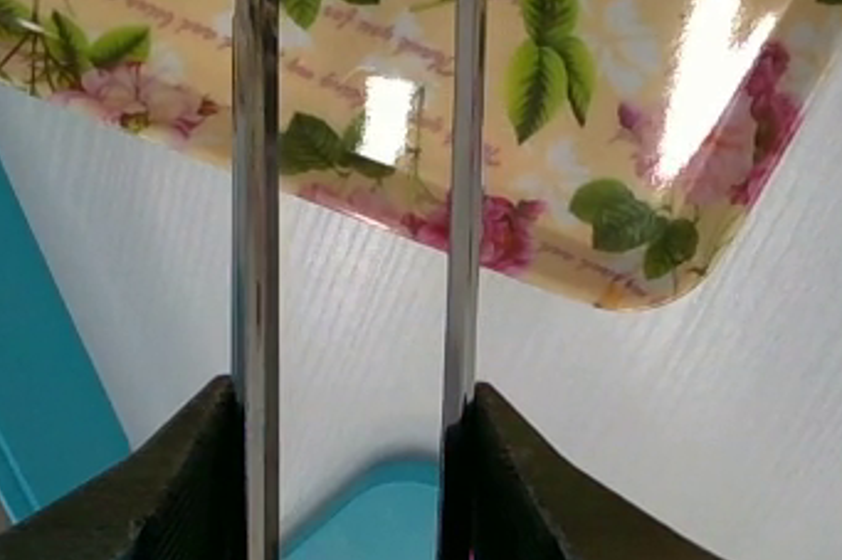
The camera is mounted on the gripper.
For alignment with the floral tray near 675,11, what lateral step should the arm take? right 2.9 inches
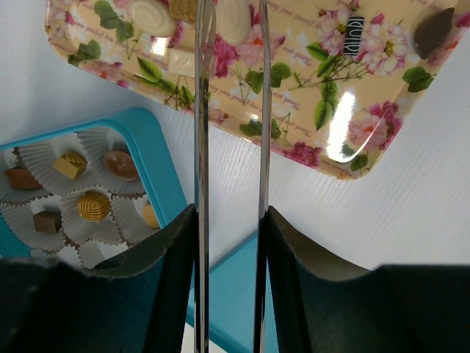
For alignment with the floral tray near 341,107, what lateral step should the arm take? right 3.5 inches
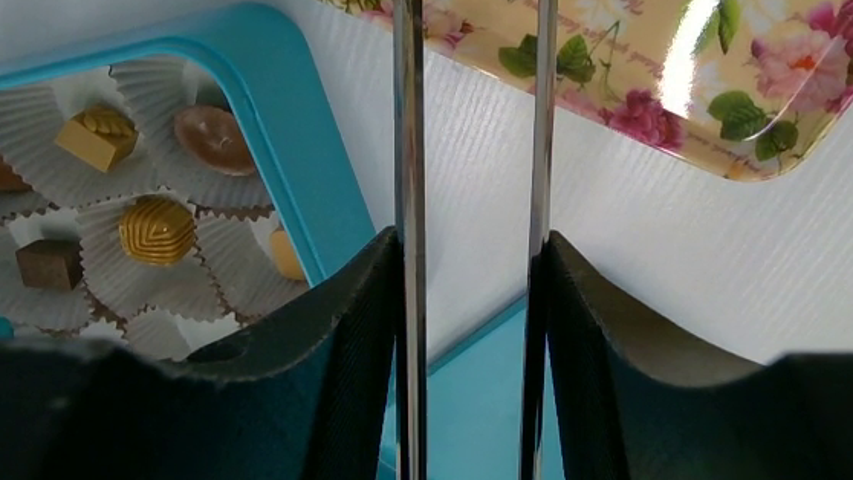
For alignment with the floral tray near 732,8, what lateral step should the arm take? right 3.5 inches
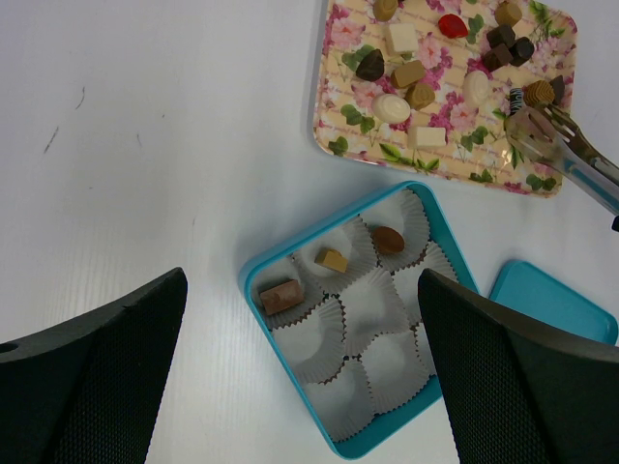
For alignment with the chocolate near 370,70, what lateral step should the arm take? right 2.4 inches
